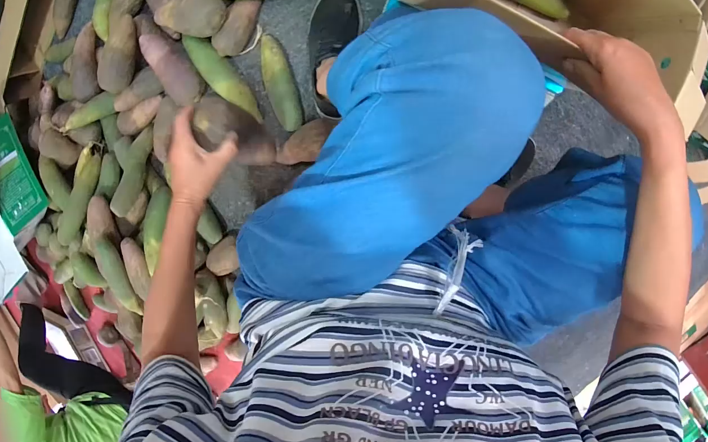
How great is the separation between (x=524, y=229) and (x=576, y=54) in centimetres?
20.9

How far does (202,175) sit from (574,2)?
0.582m

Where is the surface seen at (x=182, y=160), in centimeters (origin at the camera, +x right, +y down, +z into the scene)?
(-22.2, -7.2, 40.0)

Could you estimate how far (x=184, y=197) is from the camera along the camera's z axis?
0.397 metres

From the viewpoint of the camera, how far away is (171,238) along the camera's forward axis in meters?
0.377

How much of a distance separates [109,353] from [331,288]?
1.171 meters

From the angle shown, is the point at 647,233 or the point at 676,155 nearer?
the point at 676,155

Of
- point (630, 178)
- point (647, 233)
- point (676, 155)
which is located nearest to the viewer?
point (676, 155)

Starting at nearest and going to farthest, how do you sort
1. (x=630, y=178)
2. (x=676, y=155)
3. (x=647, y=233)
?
(x=676, y=155) → (x=647, y=233) → (x=630, y=178)

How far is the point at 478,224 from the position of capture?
41.5 centimetres

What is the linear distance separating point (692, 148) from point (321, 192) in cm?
70.8

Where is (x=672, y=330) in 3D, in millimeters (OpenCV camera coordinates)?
(297, 118, 213)

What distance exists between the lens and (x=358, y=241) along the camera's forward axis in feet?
0.892

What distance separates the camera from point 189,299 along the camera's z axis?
379mm

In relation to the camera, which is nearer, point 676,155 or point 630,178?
point 676,155

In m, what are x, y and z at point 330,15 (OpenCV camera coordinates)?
(-0.049, -0.347, 0.515)

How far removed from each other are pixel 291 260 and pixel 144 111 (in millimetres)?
548

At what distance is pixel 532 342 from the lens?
39.3cm

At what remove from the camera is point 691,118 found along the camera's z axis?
0.786 ft

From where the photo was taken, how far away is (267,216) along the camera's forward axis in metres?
0.364

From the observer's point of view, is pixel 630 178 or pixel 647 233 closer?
pixel 647 233

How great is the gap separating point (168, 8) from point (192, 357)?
0.553 m

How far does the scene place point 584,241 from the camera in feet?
1.015
